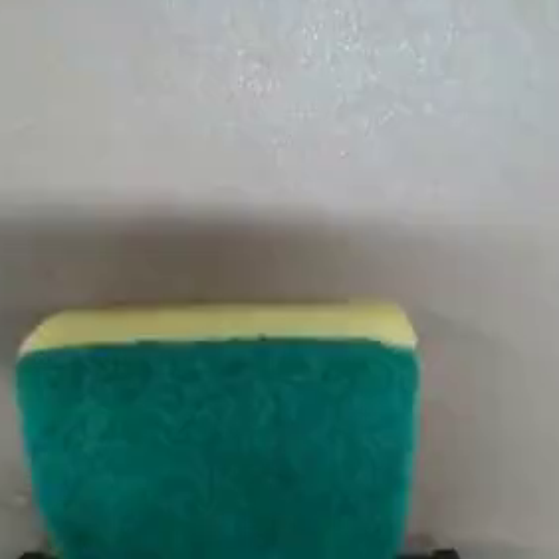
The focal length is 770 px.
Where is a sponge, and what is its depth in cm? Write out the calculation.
Position in the image: (221, 448)
Edges: (58, 553), (397, 553)
Size in the image = 397 - 58 = 339 px
Actual size ≈ 5.9 cm
Distance = focal length · actual size / size in the image = 770 · 5.9 / 339 = 13.4 cm
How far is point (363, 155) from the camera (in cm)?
14.7
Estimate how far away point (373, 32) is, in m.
0.142
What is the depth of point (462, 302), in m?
0.153
